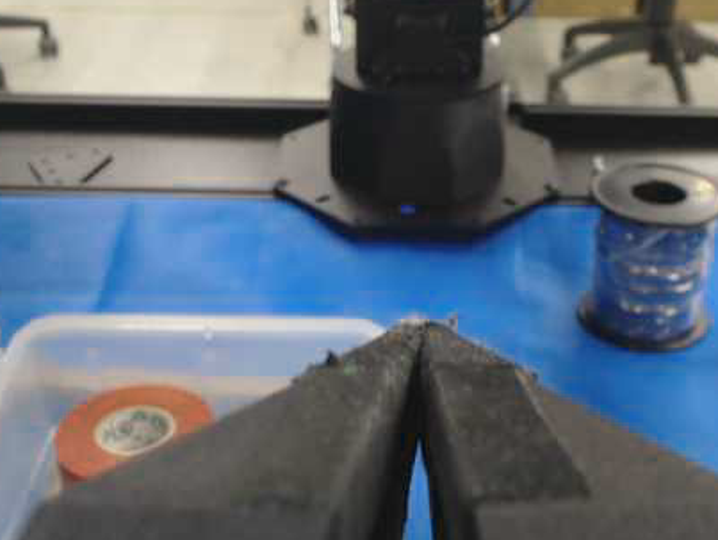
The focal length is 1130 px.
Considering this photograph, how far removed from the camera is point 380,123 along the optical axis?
706 mm

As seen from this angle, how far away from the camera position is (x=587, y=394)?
57.1 centimetres

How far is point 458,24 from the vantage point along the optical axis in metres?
0.68

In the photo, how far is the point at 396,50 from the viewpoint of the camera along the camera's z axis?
0.69m

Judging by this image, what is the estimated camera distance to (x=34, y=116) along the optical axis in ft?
2.88

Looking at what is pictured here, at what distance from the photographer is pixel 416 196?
0.72m

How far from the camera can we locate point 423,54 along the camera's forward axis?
689 millimetres

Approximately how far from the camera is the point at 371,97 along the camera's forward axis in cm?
69.7
